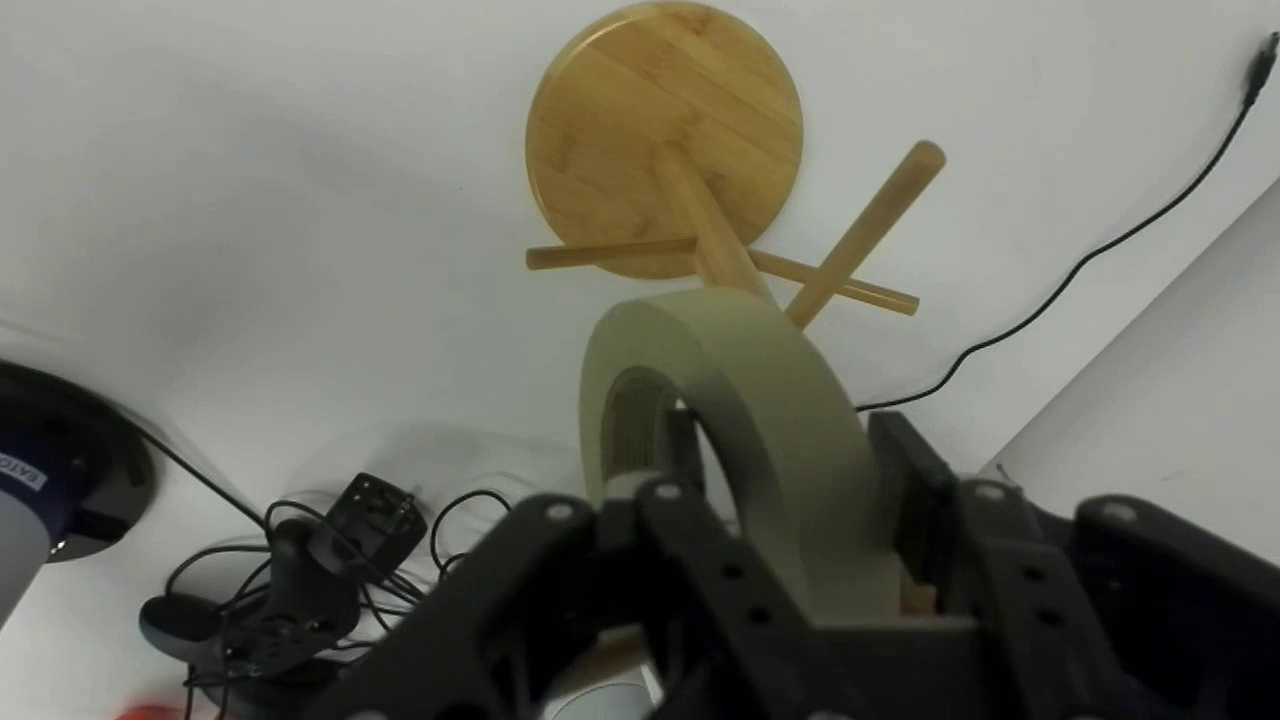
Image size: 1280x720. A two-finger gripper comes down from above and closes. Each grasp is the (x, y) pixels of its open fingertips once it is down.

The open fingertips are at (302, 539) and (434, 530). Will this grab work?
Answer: Yes

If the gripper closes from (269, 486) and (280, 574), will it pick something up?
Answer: No

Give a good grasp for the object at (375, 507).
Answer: [[300, 527], [430, 541]]

